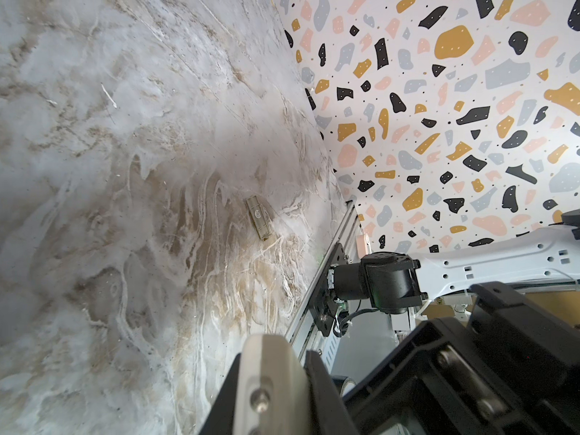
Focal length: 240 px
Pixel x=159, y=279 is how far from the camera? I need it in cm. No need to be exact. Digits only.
20
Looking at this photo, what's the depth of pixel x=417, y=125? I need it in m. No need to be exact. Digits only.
0.62
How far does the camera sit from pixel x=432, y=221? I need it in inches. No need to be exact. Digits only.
27
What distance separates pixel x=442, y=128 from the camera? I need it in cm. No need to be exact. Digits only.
61
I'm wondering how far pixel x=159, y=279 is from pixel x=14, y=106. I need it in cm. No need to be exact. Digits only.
14
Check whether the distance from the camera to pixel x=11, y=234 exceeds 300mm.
No
